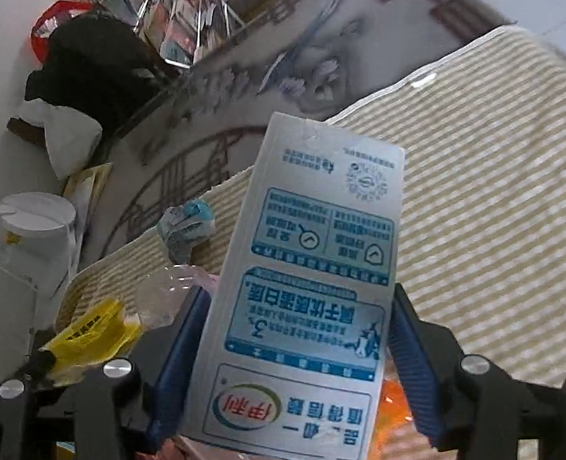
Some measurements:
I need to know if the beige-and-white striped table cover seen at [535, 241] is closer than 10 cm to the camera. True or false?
false
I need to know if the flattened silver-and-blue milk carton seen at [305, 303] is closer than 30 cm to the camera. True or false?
true
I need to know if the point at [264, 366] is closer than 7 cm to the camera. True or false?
false
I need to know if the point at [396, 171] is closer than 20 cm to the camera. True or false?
true
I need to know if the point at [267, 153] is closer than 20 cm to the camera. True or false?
true
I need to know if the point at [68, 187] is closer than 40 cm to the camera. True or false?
false
